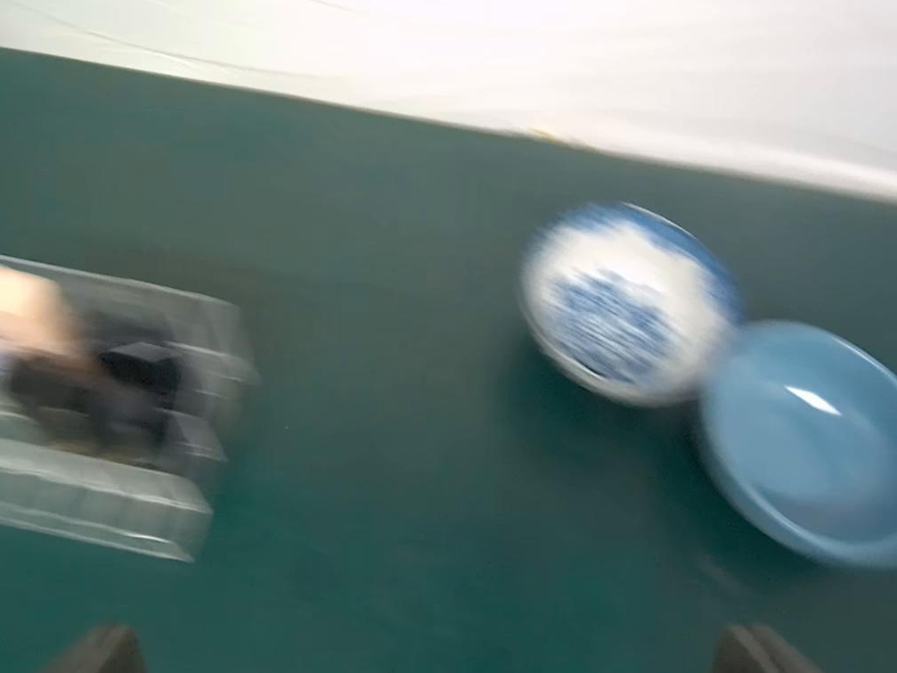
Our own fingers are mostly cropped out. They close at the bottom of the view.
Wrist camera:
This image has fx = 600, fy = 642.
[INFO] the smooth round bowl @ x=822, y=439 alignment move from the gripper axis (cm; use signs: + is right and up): 22.6, -12.0
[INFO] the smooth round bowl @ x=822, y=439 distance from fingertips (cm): 33.4
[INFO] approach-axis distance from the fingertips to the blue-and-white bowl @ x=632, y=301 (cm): 27.1
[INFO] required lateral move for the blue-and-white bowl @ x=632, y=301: right
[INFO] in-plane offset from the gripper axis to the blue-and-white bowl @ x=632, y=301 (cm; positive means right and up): 12.9, -6.7
